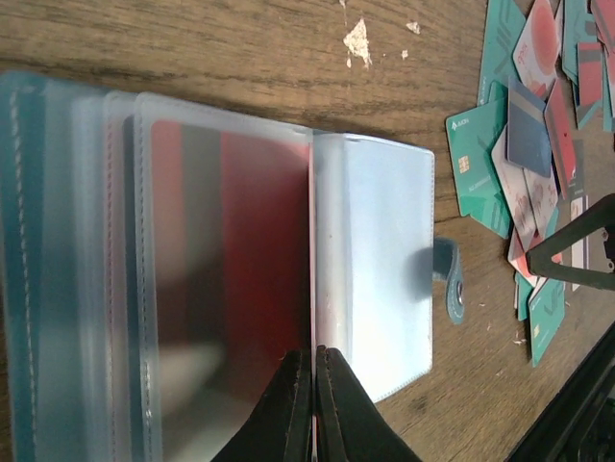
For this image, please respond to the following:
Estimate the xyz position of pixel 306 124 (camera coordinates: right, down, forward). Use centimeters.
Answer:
(-0.2, -3.9, 13.4)

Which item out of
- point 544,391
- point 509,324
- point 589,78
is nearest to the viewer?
point 509,324

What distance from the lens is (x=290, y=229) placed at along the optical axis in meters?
0.112

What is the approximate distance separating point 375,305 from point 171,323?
0.073m

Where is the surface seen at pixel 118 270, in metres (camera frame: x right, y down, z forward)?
(-0.041, 0.008, 0.081)

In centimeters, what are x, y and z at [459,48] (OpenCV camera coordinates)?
(8.0, -10.1, 20.2)

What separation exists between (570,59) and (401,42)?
23.9 centimetres

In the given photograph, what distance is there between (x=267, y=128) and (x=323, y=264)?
4.5cm

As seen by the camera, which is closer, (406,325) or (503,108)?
(406,325)

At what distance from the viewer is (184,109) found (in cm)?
9.0

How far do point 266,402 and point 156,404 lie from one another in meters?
0.037

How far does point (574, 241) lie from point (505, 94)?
0.332 ft

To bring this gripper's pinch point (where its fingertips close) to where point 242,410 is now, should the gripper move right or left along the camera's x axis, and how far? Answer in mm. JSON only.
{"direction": "left", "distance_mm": 19}

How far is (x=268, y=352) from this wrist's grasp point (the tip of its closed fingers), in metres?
0.017

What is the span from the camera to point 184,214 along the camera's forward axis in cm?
8.9

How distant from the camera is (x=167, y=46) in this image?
3.97 inches

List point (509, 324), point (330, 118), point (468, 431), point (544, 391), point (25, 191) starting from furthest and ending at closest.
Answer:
point (544, 391), point (509, 324), point (468, 431), point (330, 118), point (25, 191)

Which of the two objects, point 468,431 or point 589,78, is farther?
point 589,78

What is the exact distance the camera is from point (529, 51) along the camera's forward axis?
26.2 cm

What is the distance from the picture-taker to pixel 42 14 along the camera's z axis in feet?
0.272

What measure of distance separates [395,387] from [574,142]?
31.4cm

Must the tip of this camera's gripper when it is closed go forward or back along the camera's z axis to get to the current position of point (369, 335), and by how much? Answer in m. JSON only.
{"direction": "forward", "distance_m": 0.039}

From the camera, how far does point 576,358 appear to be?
37.1 centimetres

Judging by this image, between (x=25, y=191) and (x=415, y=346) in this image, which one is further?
(x=415, y=346)

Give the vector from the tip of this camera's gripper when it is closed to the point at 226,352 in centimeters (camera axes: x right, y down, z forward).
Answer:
(-2.3, -0.4, 0.3)

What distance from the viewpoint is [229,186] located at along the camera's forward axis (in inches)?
3.83

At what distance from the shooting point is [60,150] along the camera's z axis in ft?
0.242
